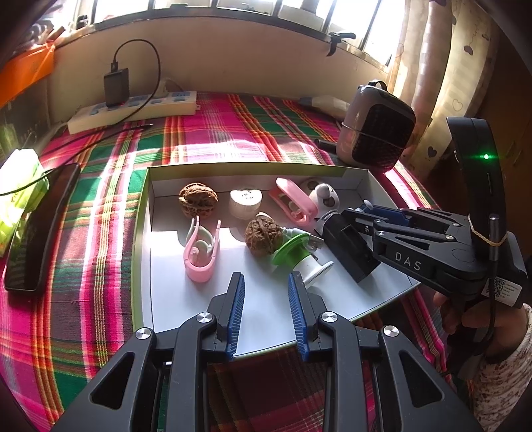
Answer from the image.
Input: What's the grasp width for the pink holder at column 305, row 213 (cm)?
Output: 2.6cm
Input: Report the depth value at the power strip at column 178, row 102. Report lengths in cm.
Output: 27.1cm
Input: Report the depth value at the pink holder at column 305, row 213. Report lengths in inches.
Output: 6.9in
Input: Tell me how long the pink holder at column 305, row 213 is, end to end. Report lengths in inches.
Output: 1.8in
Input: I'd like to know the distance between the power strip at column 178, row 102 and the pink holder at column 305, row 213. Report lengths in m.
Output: 0.279m
